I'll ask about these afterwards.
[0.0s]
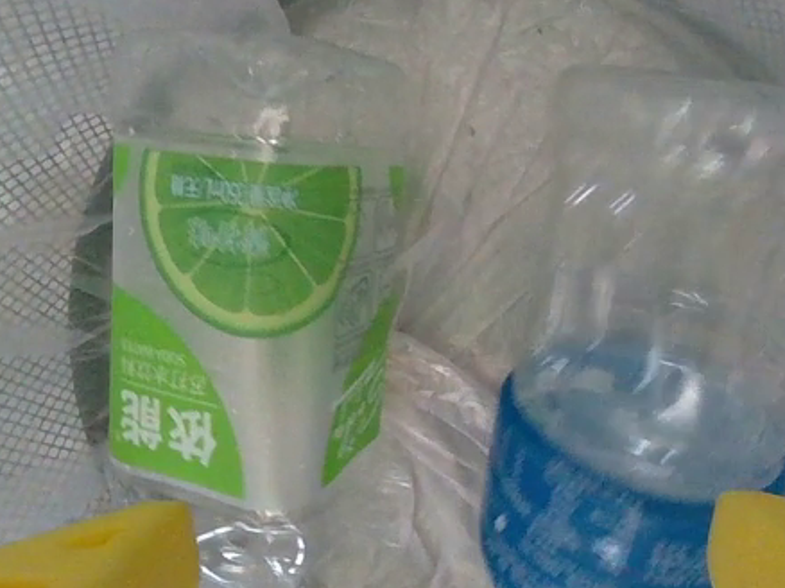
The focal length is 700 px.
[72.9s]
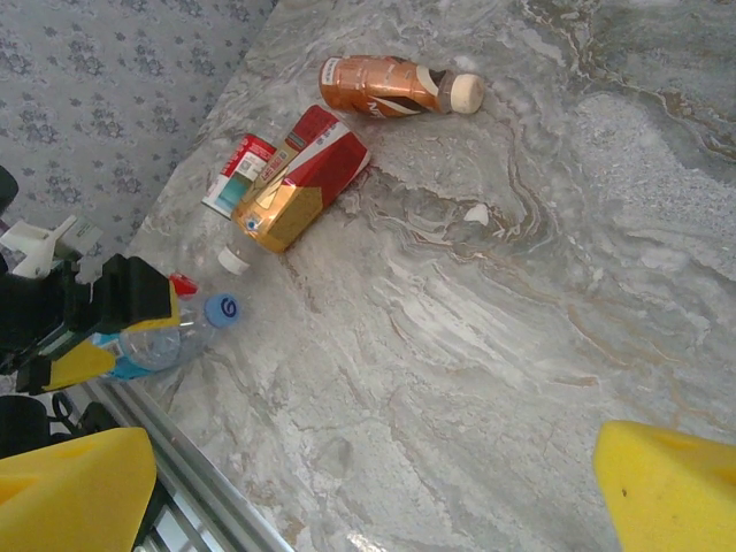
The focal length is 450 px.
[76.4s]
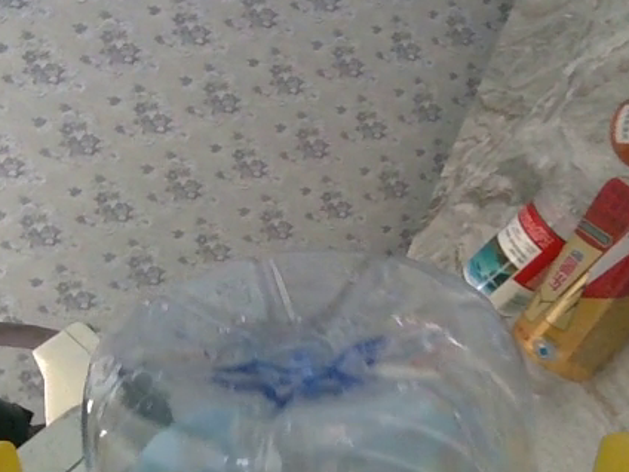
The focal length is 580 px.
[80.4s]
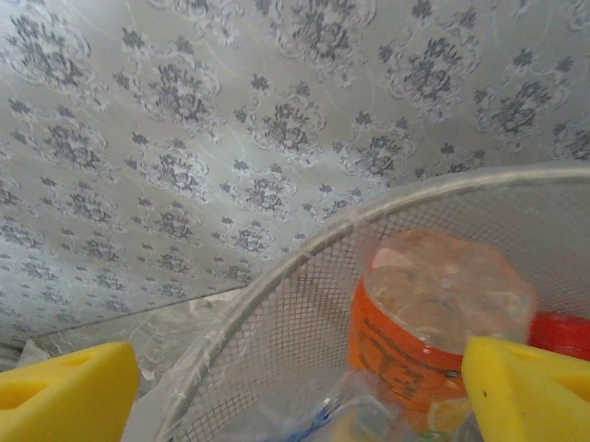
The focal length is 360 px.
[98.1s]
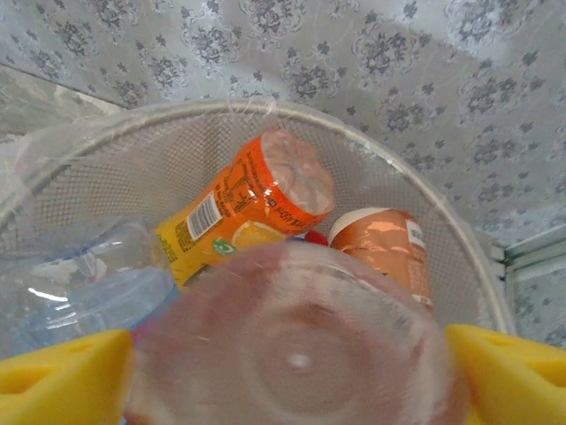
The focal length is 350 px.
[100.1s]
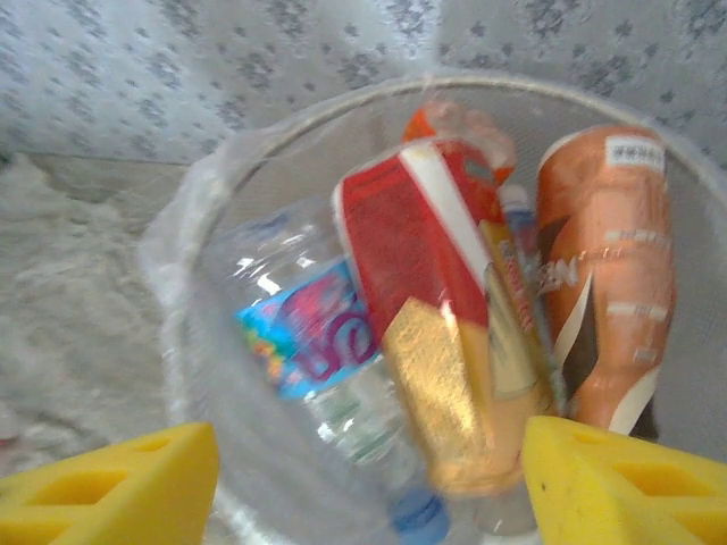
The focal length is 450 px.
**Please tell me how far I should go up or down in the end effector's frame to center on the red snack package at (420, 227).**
Up: 1.5 centimetres.

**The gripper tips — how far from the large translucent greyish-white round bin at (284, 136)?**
19.7 centimetres.

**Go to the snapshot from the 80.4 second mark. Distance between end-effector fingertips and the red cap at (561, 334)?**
15.6 centimetres.

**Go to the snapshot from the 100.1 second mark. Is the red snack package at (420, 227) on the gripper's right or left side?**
Right.

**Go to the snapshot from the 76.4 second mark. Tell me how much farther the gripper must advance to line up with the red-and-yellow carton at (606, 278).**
26.9 centimetres.

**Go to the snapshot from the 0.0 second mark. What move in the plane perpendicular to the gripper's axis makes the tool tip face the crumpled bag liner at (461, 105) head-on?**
Right: 0.4 centimetres, up: 3.2 centimetres.

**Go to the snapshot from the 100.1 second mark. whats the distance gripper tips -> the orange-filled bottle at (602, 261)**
14.1 centimetres.

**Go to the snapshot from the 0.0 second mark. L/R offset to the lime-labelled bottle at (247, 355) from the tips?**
Left: 4.2 centimetres.

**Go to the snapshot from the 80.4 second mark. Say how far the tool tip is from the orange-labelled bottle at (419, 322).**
4.4 centimetres.

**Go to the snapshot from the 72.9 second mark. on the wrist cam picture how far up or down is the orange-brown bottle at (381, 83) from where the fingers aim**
Up: 5.7 centimetres.

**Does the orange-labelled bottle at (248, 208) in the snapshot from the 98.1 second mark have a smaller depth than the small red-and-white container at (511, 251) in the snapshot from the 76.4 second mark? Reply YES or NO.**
YES.

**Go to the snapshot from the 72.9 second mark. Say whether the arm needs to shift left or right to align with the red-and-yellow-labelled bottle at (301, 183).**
Left.

